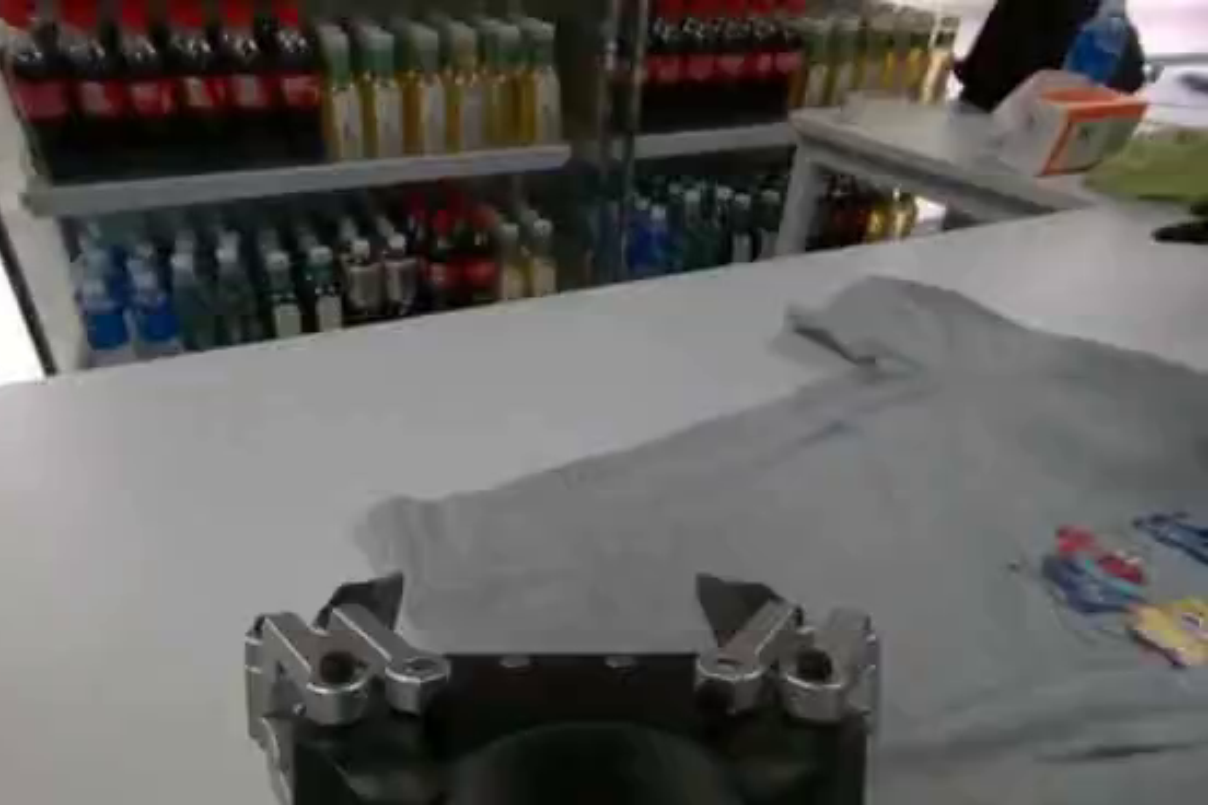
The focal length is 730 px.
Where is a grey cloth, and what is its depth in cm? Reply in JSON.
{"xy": [880, 495], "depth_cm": 39.3}
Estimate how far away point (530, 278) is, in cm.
144.0
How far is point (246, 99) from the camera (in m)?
1.11
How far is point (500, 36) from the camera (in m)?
1.23
